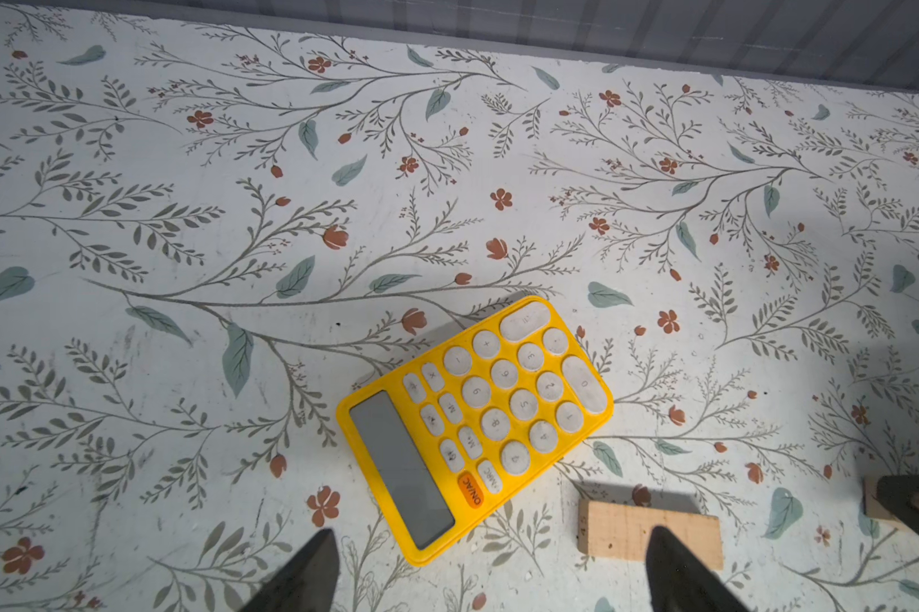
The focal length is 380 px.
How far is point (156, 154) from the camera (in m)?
0.248
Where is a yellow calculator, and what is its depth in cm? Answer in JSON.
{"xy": [474, 415], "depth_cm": 20.7}
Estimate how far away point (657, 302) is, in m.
0.266
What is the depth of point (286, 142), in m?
0.266
